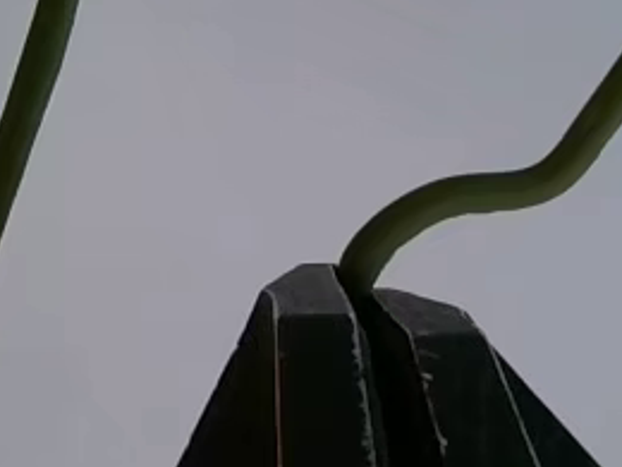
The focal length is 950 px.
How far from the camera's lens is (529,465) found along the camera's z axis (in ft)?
0.22

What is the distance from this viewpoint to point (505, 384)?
0.240ft

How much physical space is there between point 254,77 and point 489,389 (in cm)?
47.8

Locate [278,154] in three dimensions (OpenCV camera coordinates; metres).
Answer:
(-0.019, -0.045, 0.540)

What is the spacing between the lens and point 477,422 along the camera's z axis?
0.07 metres

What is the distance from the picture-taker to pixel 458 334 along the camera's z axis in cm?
7.8

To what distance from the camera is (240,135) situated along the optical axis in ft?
1.77

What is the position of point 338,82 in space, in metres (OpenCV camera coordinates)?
(0.015, -0.085, 0.538)

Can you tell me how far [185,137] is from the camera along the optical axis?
536 millimetres

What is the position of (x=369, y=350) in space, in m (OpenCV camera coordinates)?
(0.005, 0.010, 0.083)

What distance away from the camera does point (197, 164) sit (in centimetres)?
53.7

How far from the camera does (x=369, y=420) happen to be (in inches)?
2.71

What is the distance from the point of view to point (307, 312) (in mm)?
81
